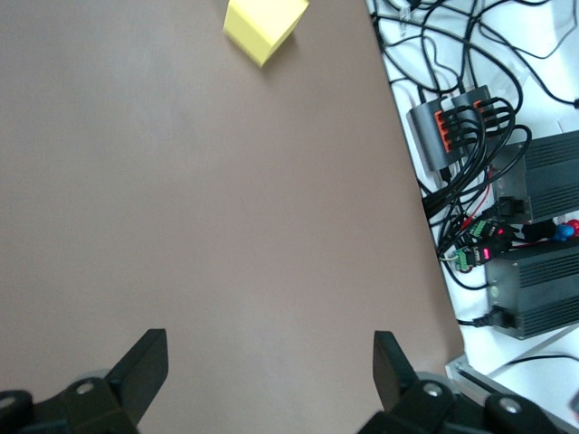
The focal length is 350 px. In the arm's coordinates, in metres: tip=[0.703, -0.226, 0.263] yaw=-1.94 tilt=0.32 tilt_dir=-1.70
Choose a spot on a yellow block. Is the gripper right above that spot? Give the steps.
Yellow block: pixel (265, 27)
Spot straight below the gripper: (216, 271)
Error right in the image: about 0.051 m
Error up in the image: about 0.263 m
Image right, in the arm's axes = (cos(yaw), sin(yaw)) = (cos(-1.94), sin(-1.94)) = (-0.361, -0.933)
Image up, in the arm's axes = (-sin(yaw), cos(yaw)) = (0.933, -0.361)
Move = error right * image right + error up * image up = 0.051 * (-0.361, -0.933) + 0.263 * (0.933, -0.361) = (0.227, -0.143) m
New position = tip + move = (0.703, -0.226) + (0.227, -0.143) = (0.930, -0.369) m
Distance to move = sqrt(0.227^2 + (-0.143)^2) = 0.268 m
Lined up (within 0.02 m)? 0.268 >= 0.02, so no
